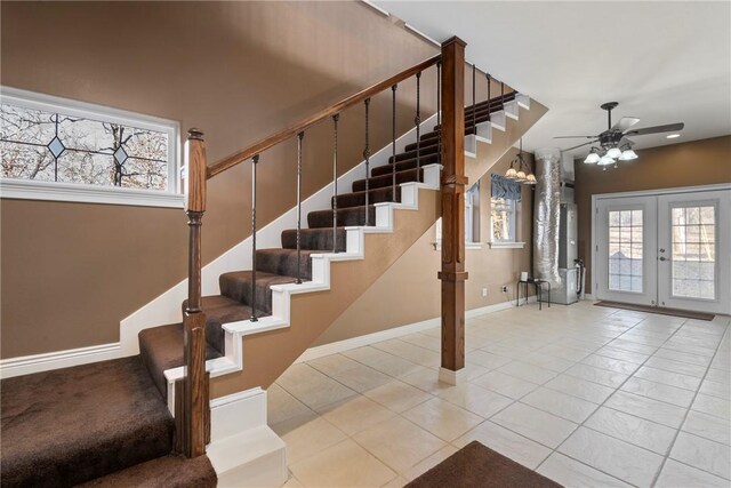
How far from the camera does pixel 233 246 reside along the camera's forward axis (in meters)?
3.01

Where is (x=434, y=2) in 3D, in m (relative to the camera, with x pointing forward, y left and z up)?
(2.51, -0.51, 1.77)

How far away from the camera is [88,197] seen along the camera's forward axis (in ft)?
7.77

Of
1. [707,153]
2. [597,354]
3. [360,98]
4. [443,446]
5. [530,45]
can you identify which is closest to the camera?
[443,446]

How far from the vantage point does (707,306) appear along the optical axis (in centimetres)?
575

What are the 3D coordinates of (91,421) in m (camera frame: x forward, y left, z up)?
(1.60, 1.28, -0.83)

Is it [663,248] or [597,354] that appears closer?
[597,354]

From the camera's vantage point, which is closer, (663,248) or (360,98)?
(360,98)

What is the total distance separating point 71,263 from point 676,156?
8545mm

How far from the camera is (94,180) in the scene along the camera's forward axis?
8.07 feet

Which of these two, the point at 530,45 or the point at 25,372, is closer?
the point at 25,372

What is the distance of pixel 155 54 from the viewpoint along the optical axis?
2.60m

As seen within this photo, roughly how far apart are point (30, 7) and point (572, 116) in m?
5.51

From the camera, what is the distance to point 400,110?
446 cm

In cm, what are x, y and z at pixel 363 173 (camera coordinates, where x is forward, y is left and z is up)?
(399, 2, 83)

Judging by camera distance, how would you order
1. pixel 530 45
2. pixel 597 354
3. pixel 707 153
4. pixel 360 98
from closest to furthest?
pixel 360 98 → pixel 530 45 → pixel 597 354 → pixel 707 153

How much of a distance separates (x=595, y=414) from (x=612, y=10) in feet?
9.67

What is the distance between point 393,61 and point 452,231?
270 cm

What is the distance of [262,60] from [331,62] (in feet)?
2.75

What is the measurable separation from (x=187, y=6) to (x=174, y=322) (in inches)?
99.4

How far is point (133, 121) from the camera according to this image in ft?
8.52

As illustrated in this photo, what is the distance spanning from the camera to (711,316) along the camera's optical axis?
18.2 ft

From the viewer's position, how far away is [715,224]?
5.69 meters
